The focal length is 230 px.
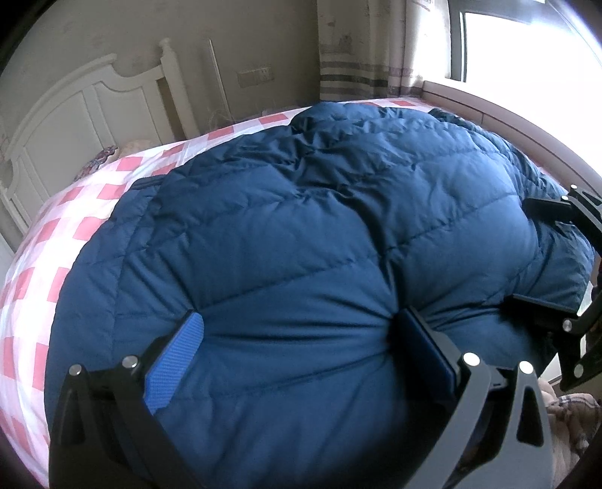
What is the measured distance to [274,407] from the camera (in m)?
0.090

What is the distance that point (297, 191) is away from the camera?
0.516 ft

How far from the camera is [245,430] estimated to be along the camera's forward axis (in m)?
0.081

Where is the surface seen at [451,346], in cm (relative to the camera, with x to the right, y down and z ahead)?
(6.6, 4.3, 7.9)

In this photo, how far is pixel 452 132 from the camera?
179 millimetres

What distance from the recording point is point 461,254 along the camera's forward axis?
118 millimetres

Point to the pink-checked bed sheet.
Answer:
(57,245)

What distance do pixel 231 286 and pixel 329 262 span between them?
56 mm

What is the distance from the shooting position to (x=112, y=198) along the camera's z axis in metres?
0.311

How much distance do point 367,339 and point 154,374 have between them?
98 mm

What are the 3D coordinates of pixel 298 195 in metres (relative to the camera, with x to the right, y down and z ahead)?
(-0.002, -0.036, 0.154)

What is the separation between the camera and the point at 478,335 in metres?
0.096

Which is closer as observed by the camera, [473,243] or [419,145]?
[473,243]

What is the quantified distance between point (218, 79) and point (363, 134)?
3.612ft

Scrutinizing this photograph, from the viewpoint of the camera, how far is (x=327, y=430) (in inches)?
3.14

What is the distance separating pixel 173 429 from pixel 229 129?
516 millimetres

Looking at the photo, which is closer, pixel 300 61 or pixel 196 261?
pixel 196 261

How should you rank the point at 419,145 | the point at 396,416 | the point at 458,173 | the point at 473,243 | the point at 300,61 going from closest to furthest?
the point at 396,416
the point at 473,243
the point at 458,173
the point at 419,145
the point at 300,61
